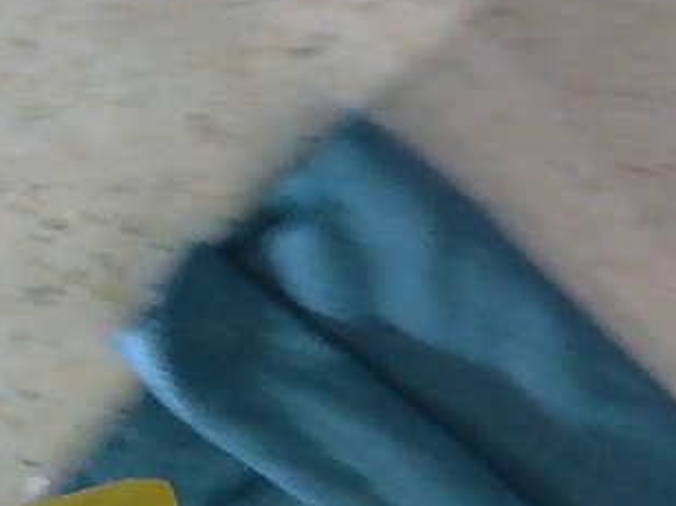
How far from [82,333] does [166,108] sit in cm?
4.6

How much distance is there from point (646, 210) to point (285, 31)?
0.291 feet

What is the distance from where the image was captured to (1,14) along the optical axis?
15.8 cm

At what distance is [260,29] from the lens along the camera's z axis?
16.5cm

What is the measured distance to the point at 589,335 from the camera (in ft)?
0.62

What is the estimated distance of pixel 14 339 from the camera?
172 mm

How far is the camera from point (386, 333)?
0.17m

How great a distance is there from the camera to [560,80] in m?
0.18

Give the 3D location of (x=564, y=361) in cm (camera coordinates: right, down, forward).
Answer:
(5.1, 2.5, 19.0)

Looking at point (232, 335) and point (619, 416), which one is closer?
point (232, 335)

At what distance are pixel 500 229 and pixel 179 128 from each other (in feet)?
0.22

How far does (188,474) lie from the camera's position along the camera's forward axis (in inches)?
7.09

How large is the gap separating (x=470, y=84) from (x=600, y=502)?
105 mm

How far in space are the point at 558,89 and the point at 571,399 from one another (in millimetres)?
71

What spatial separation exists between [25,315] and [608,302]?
4.77 inches

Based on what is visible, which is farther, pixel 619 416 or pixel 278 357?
pixel 619 416

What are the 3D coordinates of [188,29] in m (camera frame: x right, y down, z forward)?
(-0.027, -0.041, 0.163)

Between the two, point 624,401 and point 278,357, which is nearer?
point 278,357

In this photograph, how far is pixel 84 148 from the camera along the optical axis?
16.5 cm

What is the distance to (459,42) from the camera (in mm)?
171

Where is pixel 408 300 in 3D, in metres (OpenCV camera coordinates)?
(0.014, 0.009, 0.174)
